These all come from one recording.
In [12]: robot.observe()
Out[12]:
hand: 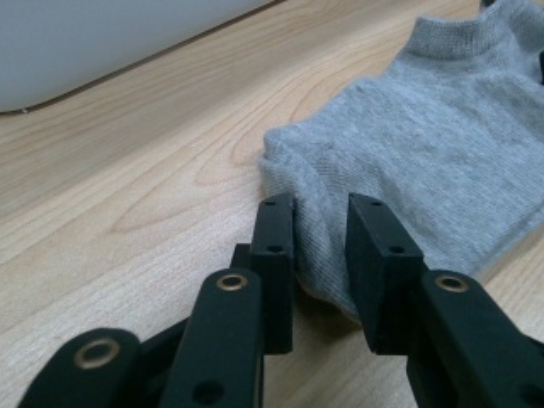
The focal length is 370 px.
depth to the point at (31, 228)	4.7 in
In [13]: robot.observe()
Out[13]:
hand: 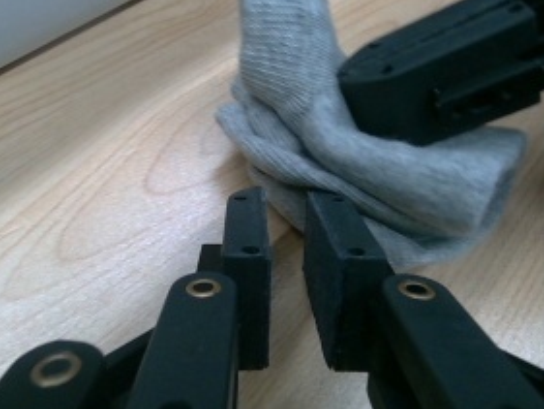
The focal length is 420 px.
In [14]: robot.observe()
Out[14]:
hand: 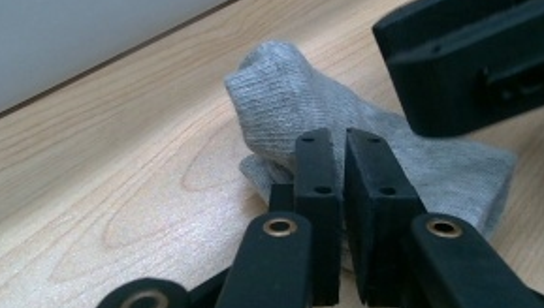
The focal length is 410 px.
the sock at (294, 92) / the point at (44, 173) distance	3.7 in
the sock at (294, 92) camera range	4.0 in
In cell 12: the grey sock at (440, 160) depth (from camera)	4.6 in
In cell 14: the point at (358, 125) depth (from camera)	4.9 in
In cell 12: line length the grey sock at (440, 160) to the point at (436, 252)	1.4 in
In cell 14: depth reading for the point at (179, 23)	7.4 in
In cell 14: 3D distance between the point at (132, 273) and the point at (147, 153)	1.7 in
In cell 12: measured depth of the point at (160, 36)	6.2 in
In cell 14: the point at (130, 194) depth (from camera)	5.4 in
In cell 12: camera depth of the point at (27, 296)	4.2 in
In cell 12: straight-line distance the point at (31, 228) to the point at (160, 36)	3.7 in
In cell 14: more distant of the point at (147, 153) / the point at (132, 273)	the point at (147, 153)
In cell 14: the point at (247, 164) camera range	5.4 in
